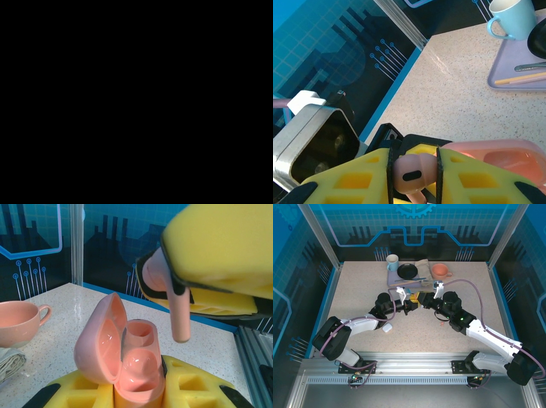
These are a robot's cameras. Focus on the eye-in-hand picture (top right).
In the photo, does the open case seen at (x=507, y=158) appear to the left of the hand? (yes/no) No.
